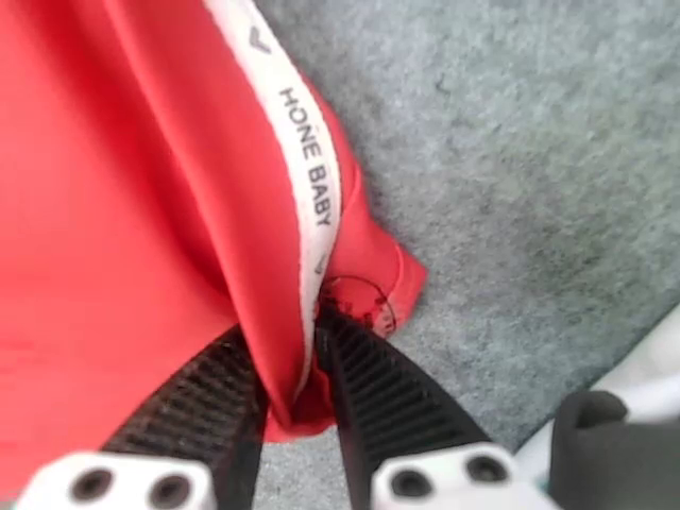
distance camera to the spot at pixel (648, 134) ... 9.4 centimetres
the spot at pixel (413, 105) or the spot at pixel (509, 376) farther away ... The spot at pixel (509, 376)
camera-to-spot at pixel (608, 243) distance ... 10.5 centimetres
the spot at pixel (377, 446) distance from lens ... 8.5 centimetres
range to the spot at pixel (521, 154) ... 9.7 centimetres
